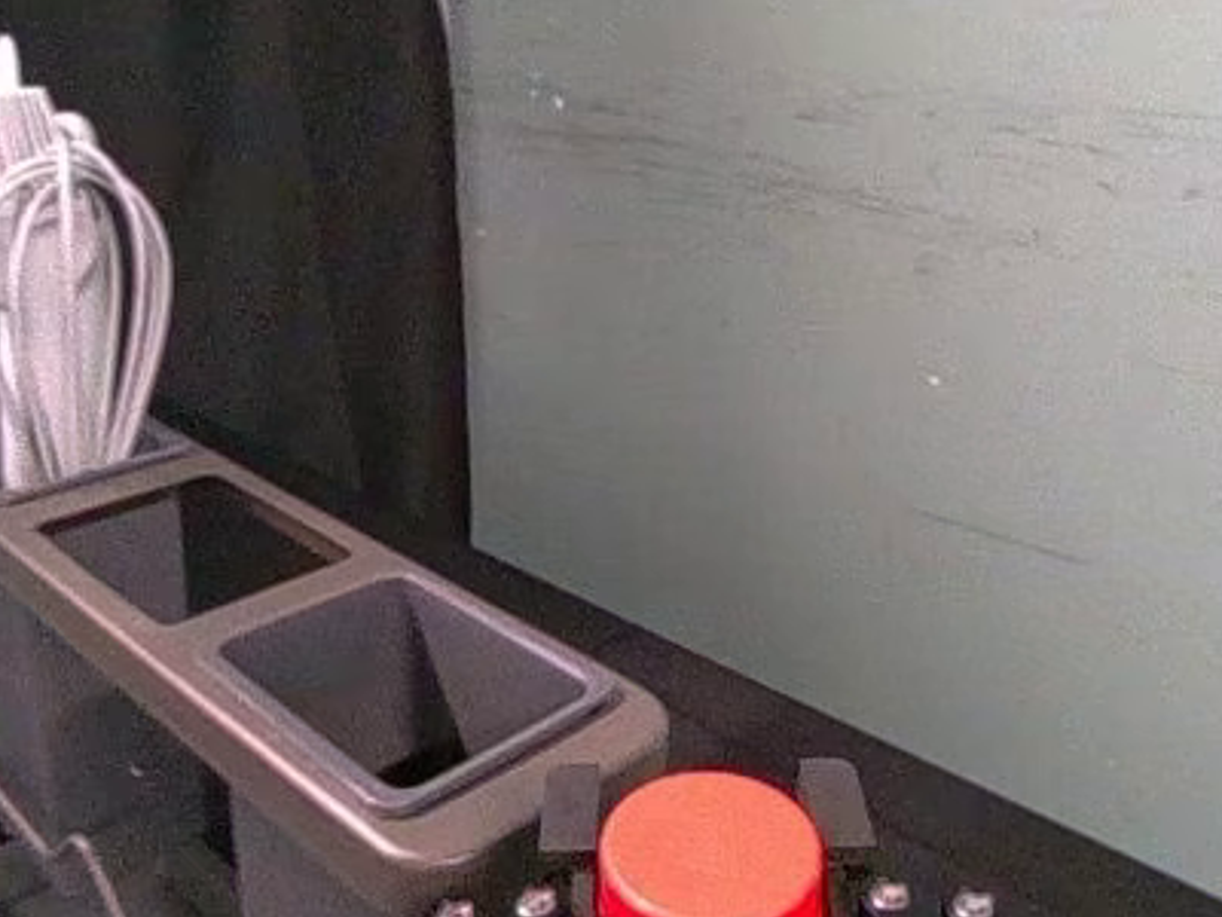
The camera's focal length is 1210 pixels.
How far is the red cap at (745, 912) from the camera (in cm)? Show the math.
Real span ≈ 2.6 cm
Edges: (597, 912), (829, 912)
Apparent span = 829 − 597 = 232 px
Distance from the camera = focal length × real span ÷ apparent span = 1210 × 2.6 ÷ 232 = 13.6 cm
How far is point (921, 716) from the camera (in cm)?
82.4
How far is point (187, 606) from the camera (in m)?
0.24
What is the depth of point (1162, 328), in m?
0.66
